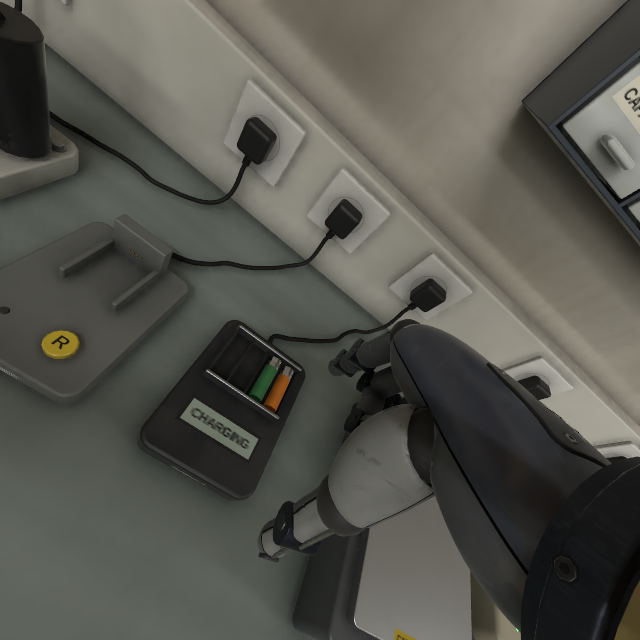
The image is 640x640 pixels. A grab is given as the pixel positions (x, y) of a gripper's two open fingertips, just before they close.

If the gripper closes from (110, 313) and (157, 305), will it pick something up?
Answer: No

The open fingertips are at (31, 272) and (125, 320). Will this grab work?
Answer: No

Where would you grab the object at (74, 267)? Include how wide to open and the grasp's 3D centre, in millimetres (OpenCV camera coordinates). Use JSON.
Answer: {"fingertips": [[80, 241], [155, 294]], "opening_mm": 76, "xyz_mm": [-185, -47, 277]}

